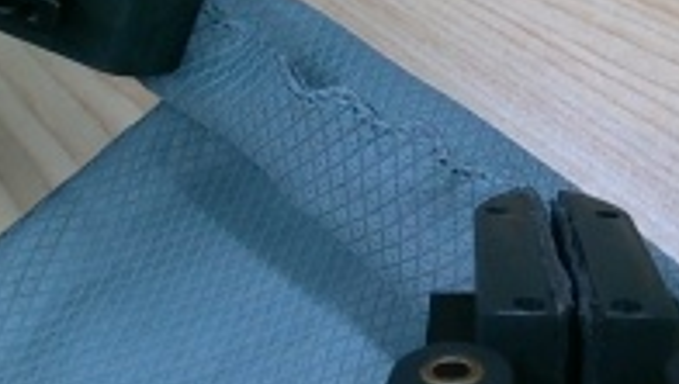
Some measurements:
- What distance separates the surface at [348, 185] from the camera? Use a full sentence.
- The camera is separated from the surface at [348, 185] by 11.7 centimetres.
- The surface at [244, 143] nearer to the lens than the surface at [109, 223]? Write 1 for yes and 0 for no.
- 1
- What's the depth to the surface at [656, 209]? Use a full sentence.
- The estimated depth of the surface at [656, 209] from the camera is 13.5 centimetres.
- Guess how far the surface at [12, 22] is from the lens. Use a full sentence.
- Relative to the camera, the surface at [12, 22] sits at a depth of 13.1 centimetres.
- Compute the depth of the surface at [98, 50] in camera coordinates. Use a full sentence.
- The surface at [98, 50] sits 13.5 centimetres from the camera.
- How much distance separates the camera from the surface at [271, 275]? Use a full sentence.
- Measured from the camera, the surface at [271, 275] is 14.2 centimetres away.
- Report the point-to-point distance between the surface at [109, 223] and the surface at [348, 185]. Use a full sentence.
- The direct distance between the surface at [109, 223] and the surface at [348, 185] works out to 6.5 centimetres.
